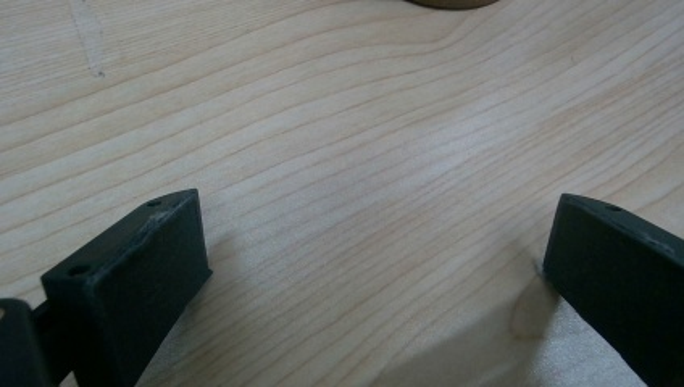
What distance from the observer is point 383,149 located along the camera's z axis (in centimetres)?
11.3

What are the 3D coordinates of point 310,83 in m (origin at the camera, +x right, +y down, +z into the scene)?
(-0.011, -0.039, 0.124)

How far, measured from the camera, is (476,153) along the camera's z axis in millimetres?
112

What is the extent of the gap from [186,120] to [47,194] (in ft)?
0.152

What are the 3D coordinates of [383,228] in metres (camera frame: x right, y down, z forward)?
(0.012, 0.010, 0.102)

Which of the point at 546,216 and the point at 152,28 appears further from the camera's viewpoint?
the point at 152,28

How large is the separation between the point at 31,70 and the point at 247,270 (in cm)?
11.2

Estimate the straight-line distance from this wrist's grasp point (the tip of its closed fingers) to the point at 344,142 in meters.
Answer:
0.025

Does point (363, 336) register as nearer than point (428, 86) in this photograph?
Yes

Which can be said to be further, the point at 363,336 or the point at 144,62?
the point at 144,62

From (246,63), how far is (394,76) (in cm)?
5.4

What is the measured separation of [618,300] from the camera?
6.5cm

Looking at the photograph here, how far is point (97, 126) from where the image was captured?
0.116m

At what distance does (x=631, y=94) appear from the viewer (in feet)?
0.403

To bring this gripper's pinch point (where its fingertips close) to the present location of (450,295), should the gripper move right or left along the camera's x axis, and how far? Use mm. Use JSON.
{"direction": "right", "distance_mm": 19}

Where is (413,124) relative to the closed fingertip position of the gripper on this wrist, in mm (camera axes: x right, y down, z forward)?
(14, -29, 4)

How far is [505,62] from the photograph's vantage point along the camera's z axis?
0.129 metres

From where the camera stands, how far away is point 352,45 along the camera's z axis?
5.18 inches

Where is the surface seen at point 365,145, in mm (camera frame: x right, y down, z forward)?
(8, -15, 113)

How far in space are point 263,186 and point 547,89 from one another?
10.5 cm

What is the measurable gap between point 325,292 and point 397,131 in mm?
57

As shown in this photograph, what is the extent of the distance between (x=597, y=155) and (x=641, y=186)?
0.050 ft

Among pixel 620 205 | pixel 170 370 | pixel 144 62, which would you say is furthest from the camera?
pixel 144 62

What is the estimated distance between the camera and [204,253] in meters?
0.085

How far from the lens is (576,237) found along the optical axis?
0.242 ft

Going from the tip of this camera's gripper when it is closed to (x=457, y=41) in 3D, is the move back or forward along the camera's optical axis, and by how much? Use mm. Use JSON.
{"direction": "forward", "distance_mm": 21}

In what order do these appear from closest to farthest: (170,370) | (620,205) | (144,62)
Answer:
1. (170,370)
2. (620,205)
3. (144,62)
